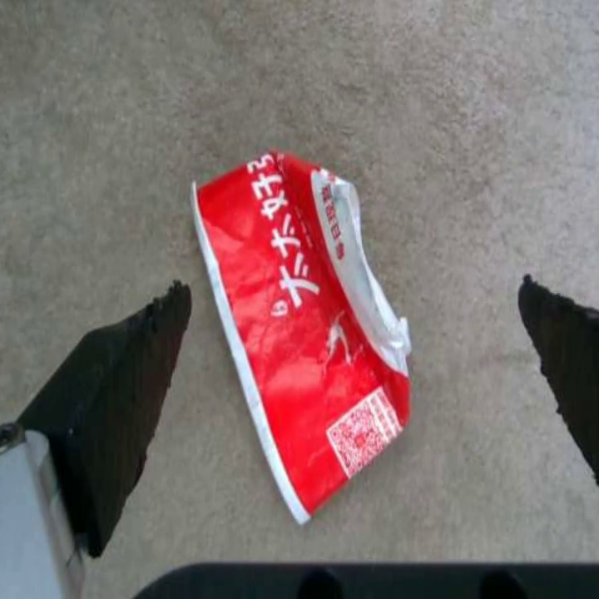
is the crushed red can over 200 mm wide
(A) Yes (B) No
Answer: (B)
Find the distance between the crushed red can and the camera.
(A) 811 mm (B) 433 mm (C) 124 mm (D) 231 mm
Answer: (D)
